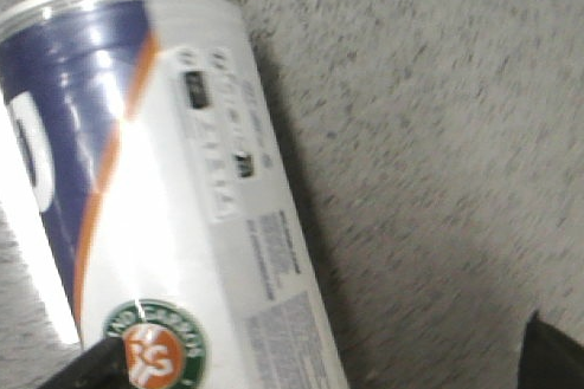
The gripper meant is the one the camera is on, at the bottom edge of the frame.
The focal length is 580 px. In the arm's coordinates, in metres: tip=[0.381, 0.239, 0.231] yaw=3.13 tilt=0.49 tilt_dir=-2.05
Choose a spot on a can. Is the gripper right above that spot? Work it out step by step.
Can: at (127, 73)
Spot straight below the gripper: (297, 349)
Offset right in the image ≈ -0.039 m
Offset up in the image ≈ 0.066 m
Image right, in the arm's axes = (cos(yaw), sin(yaw)) = (cos(3.13), sin(3.13)) = (-1.000, 0.012)
Image up, in the arm's axes = (-sin(yaw), cos(yaw)) = (-0.012, -1.000)
Move = offset right * image right + offset up * image up = -0.039 * (-1.000, 0.012) + 0.066 * (-0.012, -1.000) = (0.038, -0.066) m
Target = tip + move = (0.381, 0.239) + (0.038, -0.066) = (0.419, 0.173) m
Length of the move = sqrt(0.038^2 + (-0.066)^2) = 0.076 m
Lined up (within 0.02 m)? 0.076 >= 0.02, so no
